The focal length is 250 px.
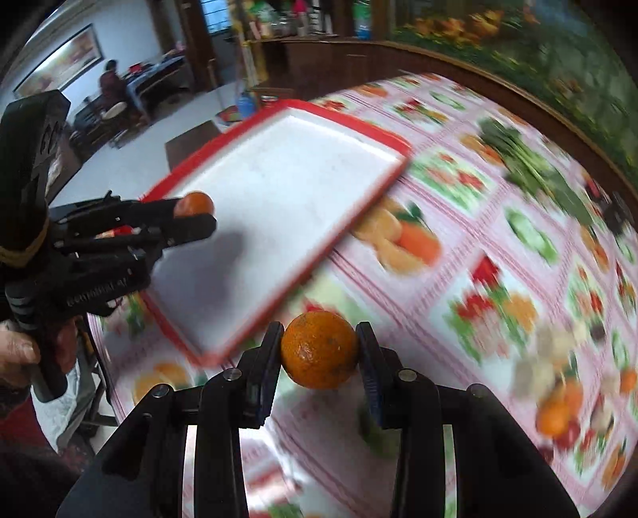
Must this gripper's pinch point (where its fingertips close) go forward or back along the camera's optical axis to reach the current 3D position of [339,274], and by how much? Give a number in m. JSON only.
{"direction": "forward", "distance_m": 0.069}

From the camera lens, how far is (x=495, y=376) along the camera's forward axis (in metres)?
0.14

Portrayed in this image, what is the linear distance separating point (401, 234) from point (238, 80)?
2.34m

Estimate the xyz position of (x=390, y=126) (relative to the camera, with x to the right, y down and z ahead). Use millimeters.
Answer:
(108, -205, 307)

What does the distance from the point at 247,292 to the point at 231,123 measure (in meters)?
2.24

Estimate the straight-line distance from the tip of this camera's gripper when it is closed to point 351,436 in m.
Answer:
0.08

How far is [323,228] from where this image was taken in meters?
0.22

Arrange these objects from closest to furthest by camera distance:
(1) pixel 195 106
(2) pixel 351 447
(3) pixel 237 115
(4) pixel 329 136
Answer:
(2) pixel 351 447, (4) pixel 329 136, (3) pixel 237 115, (1) pixel 195 106

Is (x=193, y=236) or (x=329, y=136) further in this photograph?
(x=329, y=136)

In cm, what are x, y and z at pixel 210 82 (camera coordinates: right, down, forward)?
(-152.0, -262.2, 252.1)

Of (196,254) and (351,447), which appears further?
(196,254)

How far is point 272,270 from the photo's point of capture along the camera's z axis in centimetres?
20.0

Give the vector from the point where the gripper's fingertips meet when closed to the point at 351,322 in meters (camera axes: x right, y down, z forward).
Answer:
(0.024, 0.006, 0.049)

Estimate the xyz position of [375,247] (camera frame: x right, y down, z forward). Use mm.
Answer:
(51, -16, 208)

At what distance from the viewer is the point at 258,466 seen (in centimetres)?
12.6

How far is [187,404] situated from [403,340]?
0.15 meters

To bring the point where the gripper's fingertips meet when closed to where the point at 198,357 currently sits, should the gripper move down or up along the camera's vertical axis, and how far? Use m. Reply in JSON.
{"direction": "down", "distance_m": 0.026}

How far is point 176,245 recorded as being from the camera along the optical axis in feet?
0.43

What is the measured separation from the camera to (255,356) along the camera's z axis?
88 mm

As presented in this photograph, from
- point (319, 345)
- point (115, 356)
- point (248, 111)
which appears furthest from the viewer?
point (248, 111)

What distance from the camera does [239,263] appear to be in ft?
0.67

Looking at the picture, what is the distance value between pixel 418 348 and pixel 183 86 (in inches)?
171.57

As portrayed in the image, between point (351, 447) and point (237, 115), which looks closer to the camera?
point (351, 447)

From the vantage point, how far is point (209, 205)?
15.8 centimetres

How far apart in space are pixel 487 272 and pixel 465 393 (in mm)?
163

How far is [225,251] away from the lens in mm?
212

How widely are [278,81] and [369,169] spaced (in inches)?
57.16
